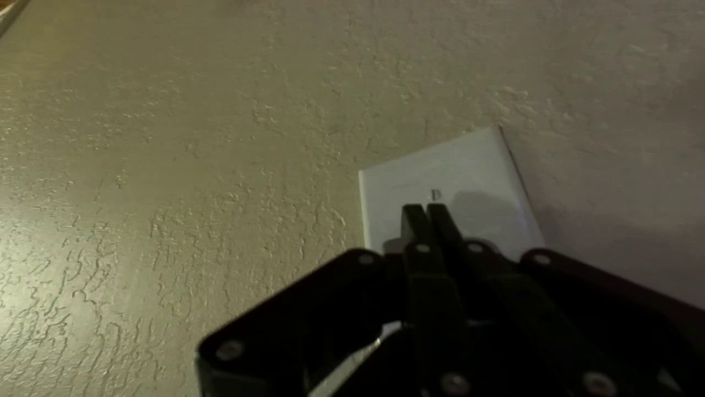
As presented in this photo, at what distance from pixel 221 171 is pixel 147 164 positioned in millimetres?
100

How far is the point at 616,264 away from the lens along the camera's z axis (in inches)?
6.17

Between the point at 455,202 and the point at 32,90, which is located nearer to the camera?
the point at 455,202

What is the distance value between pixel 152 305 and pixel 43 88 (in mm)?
537

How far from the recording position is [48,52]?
0.695 m

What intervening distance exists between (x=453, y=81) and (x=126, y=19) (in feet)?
1.834

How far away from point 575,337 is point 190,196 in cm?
27.9

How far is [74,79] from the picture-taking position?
0.565 metres

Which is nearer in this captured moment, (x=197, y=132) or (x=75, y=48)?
(x=197, y=132)

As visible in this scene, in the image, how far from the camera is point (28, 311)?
0.320m

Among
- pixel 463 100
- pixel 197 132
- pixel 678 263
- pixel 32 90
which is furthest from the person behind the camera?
pixel 32 90

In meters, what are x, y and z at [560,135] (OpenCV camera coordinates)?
(0.099, -0.031, 0.194)

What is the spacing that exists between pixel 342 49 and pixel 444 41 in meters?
0.083

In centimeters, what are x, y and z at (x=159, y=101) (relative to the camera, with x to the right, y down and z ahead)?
(-19.7, -9.9, 40.9)

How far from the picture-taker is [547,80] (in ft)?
0.701

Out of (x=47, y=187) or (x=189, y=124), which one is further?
(x=47, y=187)

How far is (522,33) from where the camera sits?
0.779 ft

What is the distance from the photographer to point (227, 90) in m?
0.358

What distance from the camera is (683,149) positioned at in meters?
0.167

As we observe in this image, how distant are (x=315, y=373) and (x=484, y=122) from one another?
167mm

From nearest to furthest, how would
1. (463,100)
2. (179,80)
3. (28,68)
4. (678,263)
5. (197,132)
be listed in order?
1. (678,263)
2. (463,100)
3. (197,132)
4. (179,80)
5. (28,68)

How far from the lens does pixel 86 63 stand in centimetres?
57.6

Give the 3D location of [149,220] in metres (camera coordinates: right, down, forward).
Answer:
(-0.157, 0.016, 0.310)
